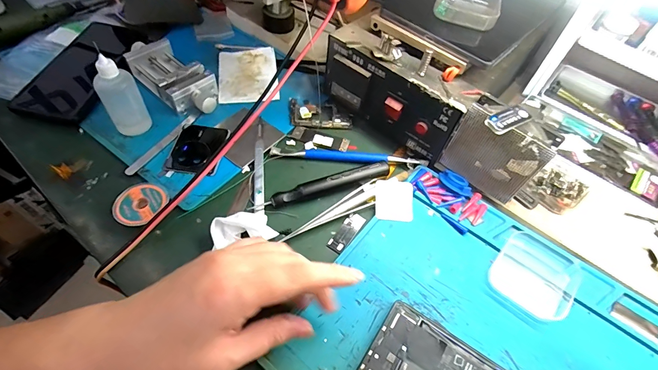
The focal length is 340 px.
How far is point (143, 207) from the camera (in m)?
0.298
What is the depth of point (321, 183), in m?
0.325
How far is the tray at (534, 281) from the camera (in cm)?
29.7
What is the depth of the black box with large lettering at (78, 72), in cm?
40.8
